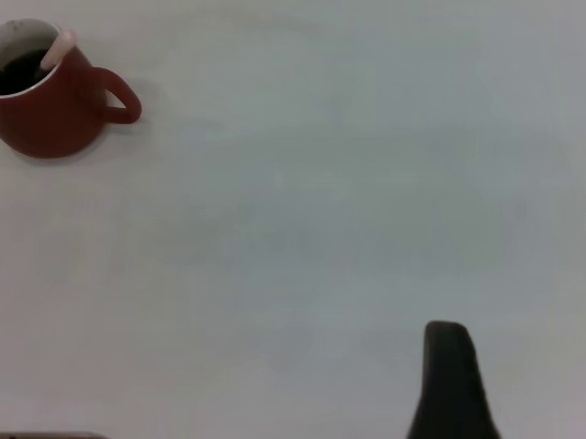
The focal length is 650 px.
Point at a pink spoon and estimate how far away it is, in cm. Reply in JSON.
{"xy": [57, 51], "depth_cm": 49.2}
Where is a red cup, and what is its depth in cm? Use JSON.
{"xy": [54, 108], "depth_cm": 50.8}
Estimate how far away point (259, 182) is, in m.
0.553
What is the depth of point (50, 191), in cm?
55.1
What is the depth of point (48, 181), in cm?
55.5
